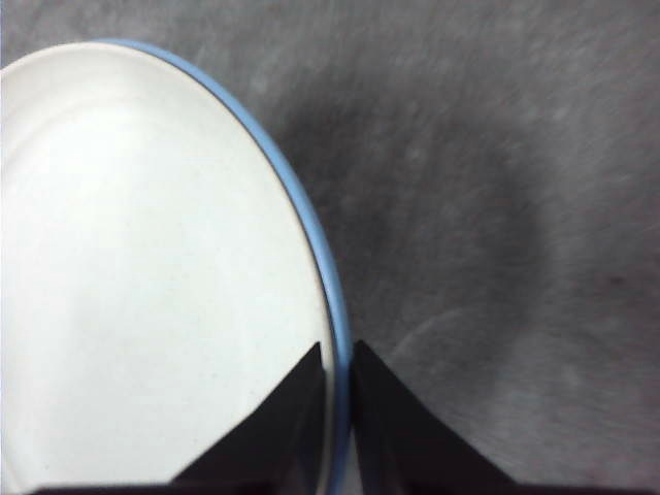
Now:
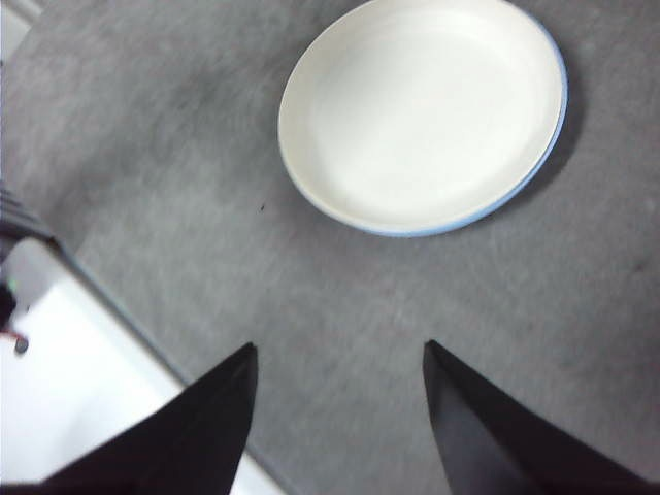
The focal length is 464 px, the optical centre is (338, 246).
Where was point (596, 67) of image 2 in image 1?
[429, 184]
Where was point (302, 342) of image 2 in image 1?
out of view
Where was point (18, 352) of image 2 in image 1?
out of view
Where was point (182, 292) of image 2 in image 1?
out of view
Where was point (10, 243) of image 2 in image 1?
out of view
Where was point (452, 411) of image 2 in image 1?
on the gripper
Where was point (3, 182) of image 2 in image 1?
out of view
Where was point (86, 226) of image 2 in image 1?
out of view
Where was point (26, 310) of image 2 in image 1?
out of view
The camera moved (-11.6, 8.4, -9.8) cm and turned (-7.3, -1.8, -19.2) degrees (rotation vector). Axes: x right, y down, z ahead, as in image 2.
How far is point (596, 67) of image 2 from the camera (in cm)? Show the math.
In image 1: (429, 184)
Lens distortion: small
Corrected for the turn = (429, 184) rotated by (7.3, 1.8, 19.2) degrees = (472, 160)
Shift in x = 472 - 596 = -124 px
Pixels from centre = 472 - 338 = 134 px
Depth = (focal length · move right - pixels from centre · move ahead) / shift = (464 · (-11.6) - 134 · (-9.8)) / (-124) = (-5382.4 - (-1313.2)) / (-124) = -4069.2 / (-124) = 32.8 cm
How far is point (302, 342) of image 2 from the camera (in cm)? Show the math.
In image 1: out of view, so can't triangulate
Estimated depth ≈ 35.0 cm
